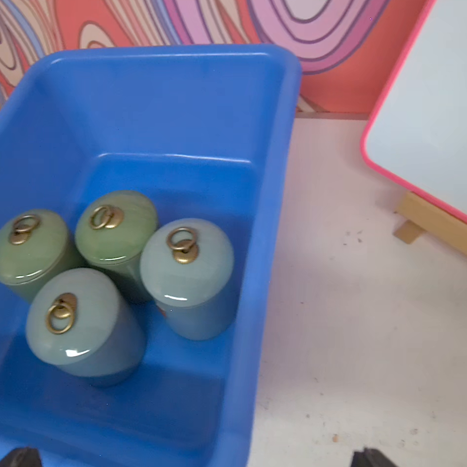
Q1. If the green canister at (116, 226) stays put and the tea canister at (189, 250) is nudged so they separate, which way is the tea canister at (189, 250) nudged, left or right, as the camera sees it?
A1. right

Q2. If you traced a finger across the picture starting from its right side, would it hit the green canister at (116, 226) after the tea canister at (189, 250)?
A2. yes

